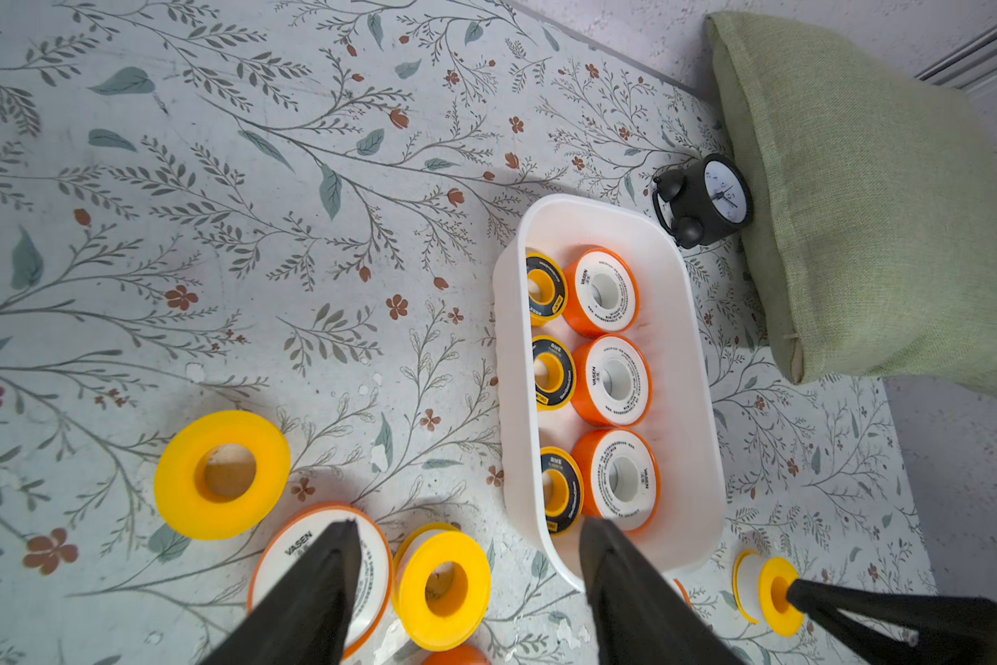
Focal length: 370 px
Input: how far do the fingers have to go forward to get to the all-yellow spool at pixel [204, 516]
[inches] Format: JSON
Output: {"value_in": 2.5}
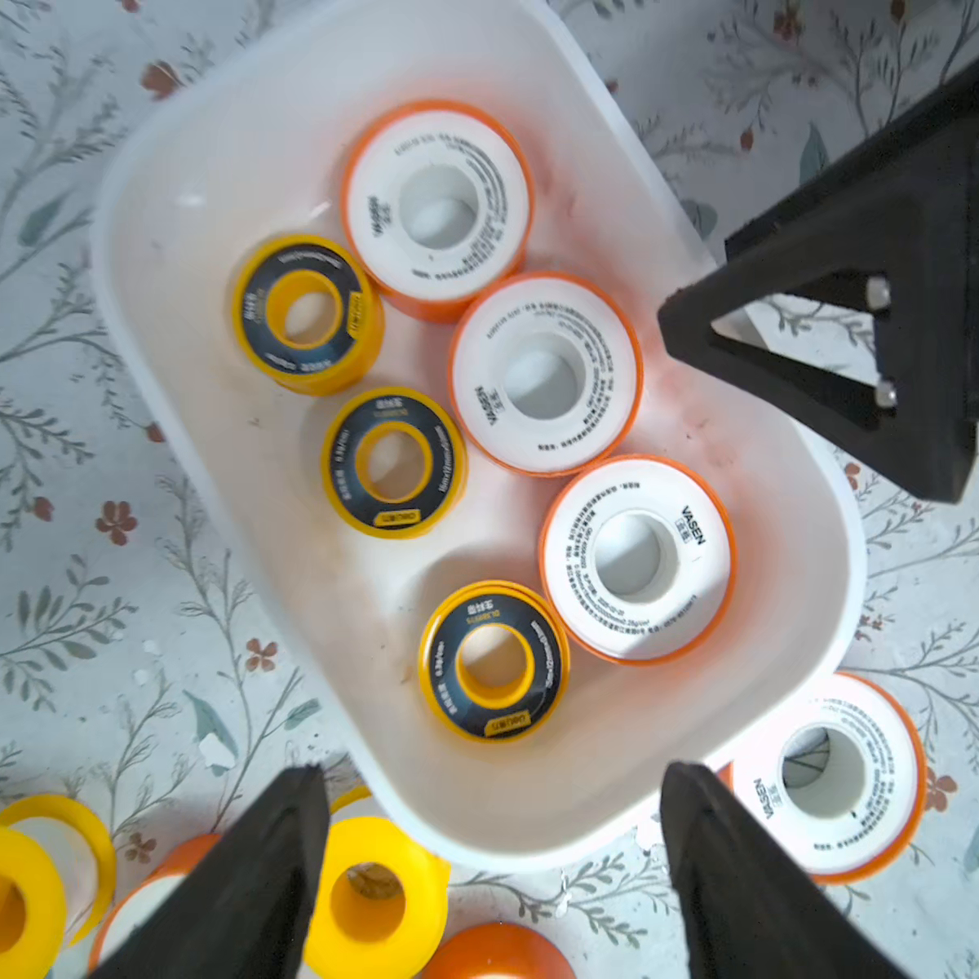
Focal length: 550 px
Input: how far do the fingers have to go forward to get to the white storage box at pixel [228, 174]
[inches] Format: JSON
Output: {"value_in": 6.2}
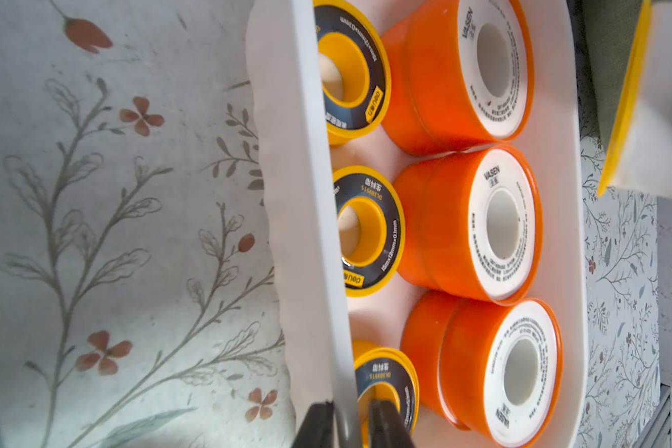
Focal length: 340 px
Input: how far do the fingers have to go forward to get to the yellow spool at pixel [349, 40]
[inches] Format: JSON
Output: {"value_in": 3.3}
